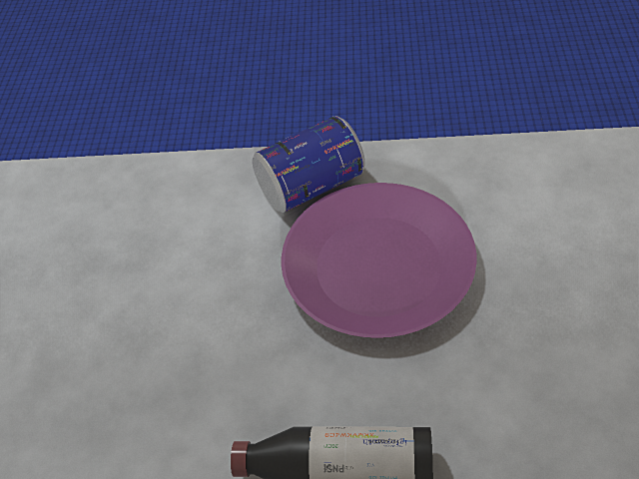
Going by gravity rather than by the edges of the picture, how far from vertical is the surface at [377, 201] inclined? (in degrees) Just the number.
60
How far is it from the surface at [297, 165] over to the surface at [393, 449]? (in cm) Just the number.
33.4
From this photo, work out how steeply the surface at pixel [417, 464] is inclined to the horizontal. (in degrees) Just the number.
30
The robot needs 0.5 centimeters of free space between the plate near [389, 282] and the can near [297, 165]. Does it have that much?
Yes.
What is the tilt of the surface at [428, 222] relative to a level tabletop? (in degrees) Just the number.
29
